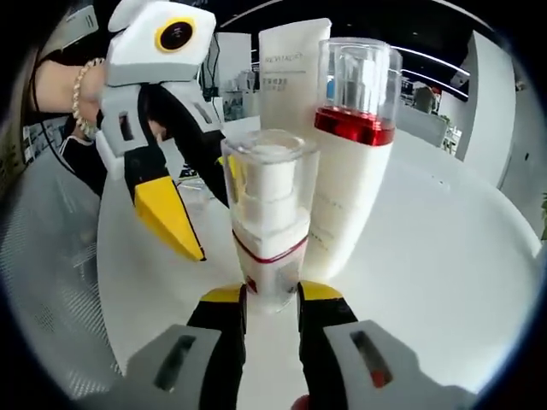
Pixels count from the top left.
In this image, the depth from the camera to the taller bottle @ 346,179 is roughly 0.080 m.
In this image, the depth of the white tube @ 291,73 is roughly 0.088 m.
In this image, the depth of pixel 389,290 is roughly 0.123 m.
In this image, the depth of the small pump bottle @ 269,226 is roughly 0.062 m.
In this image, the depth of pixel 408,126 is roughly 0.761 m.
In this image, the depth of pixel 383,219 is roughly 0.198 m.
